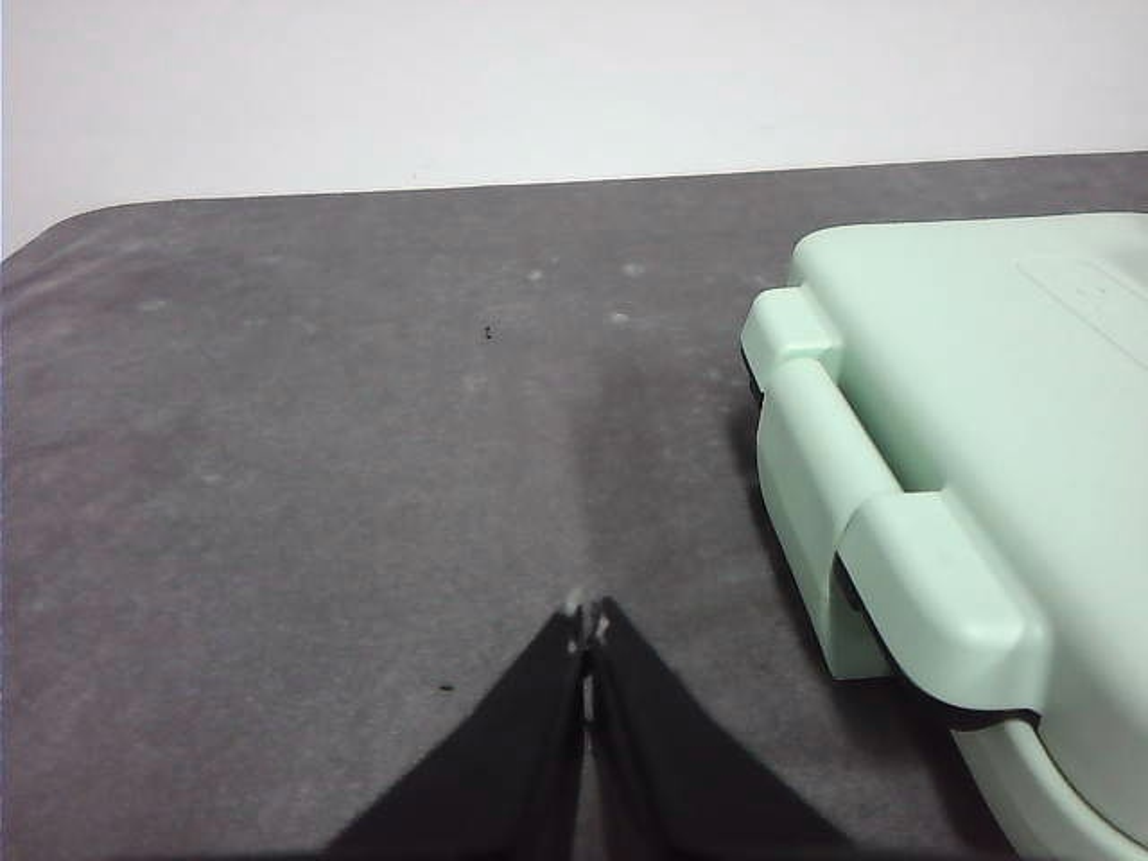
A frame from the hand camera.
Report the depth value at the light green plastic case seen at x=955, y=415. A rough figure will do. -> 0.22 metres
